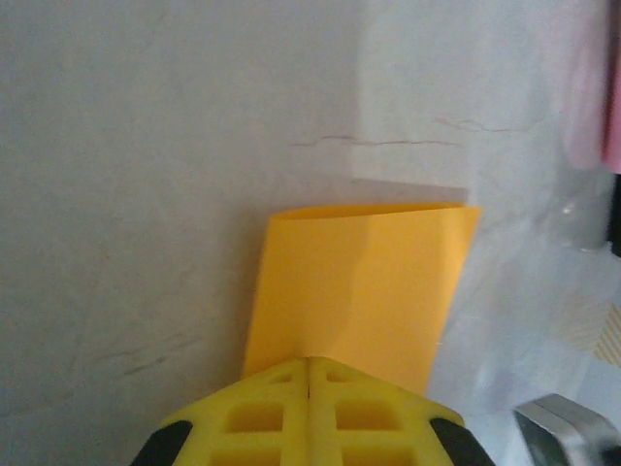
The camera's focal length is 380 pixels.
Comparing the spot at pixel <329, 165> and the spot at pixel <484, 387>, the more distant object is the spot at pixel <484, 387>.
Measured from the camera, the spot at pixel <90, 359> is 7 centimeters away.
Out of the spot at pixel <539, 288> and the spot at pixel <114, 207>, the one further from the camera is the spot at pixel <539, 288>.
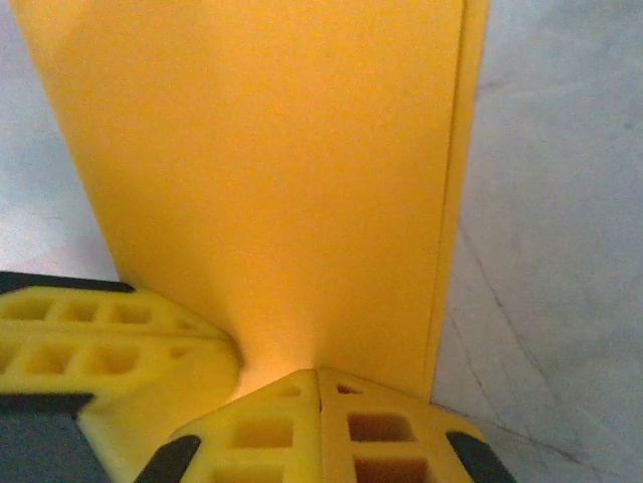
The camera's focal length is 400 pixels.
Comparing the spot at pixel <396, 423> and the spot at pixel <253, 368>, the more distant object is the spot at pixel <253, 368>.
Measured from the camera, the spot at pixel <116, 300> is 11 centimeters away.
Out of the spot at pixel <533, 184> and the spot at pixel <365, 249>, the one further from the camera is the spot at pixel <365, 249>.
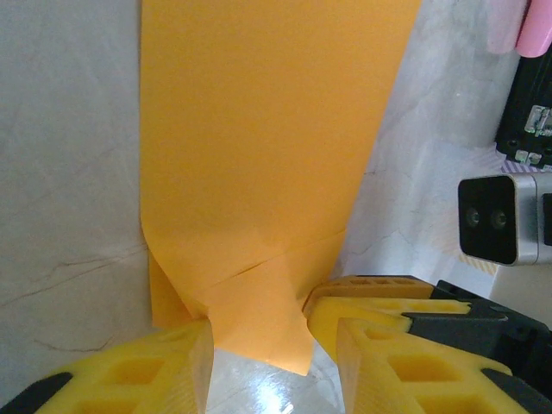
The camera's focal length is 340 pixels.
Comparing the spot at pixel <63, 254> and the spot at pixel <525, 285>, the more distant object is the spot at pixel <525, 285>.
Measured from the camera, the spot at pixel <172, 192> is 8 centimeters away.
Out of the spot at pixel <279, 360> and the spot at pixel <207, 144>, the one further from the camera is the spot at pixel <279, 360>.
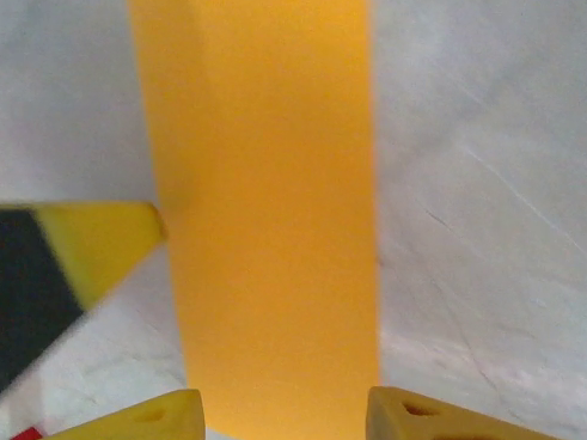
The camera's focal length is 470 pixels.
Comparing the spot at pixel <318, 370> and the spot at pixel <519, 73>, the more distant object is the spot at pixel <318, 370>.
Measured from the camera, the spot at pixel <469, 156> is 12 centimeters away.
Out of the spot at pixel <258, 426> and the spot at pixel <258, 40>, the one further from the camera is the spot at pixel <258, 426>.
